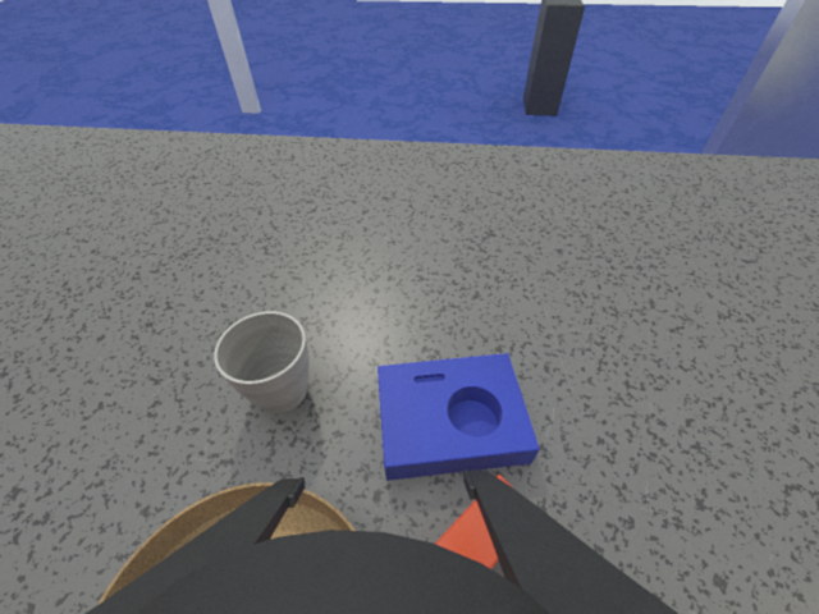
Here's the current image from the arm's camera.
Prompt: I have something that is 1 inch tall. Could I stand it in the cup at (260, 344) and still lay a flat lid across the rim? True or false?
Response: True.

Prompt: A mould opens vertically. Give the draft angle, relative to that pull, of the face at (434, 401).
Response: 90 degrees.

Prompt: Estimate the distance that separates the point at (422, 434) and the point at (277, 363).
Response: 4 inches.

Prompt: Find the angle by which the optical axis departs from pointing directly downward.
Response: 41 degrees.

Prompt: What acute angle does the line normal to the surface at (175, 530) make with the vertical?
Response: 84 degrees.

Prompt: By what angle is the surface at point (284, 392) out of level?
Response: 81 degrees.

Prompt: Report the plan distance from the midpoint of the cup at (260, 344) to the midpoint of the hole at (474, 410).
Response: 5 inches.

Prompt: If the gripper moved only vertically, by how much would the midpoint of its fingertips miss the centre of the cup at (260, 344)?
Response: 4 inches.

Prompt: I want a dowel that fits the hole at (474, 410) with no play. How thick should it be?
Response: 1 inch.

